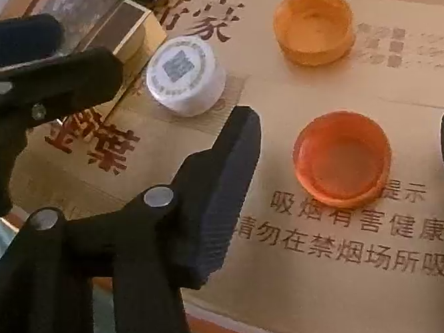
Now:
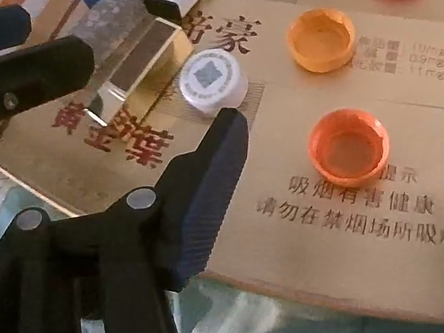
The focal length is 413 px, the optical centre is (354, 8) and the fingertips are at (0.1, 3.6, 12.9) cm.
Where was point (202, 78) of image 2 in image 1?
[171, 70]
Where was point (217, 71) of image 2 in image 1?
[189, 62]
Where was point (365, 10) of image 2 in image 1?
out of view
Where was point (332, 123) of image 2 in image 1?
[323, 128]
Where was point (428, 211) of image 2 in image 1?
[437, 238]
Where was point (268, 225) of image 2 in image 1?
[244, 249]
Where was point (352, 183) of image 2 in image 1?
[345, 203]
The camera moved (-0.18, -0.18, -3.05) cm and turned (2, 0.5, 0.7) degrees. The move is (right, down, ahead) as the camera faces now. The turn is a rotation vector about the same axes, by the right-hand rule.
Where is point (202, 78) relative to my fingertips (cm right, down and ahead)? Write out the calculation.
Match in image 1: (171, 70)
Lens distortion: too large to triangulate
Depth ≈ 16.9 cm
Right of the camera ≈ -6.6 cm
Down from the camera ≈ 3.0 cm
Offset = (right, down, depth) - fingertips = (-6.6, 3.0, 16.9) - (0.1, 3.6, 12.9) = (-6.7, -0.6, 4.0) cm
If I closed now, would that point be between the fingertips? no
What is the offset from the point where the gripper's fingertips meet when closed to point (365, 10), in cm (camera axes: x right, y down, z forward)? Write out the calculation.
Match in image 1: out of view, so can't triangulate
Depth ≈ 21.3 cm
Right of the camera = (x - centre x) * depth / focal length = (365 - 354) * 21.3 / 413 = 0.6 cm
Down from the camera = (y - centre y) * depth / focal length = (10 - 8) * 21.3 / 413 = 0.1 cm
Offset = (right, down, depth) - fingertips = (0.6, 0.1, 21.3) - (0.1, 3.6, 12.9) = (0.5, -3.5, 8.4) cm
If I closed now, would that point be between the fingertips? no
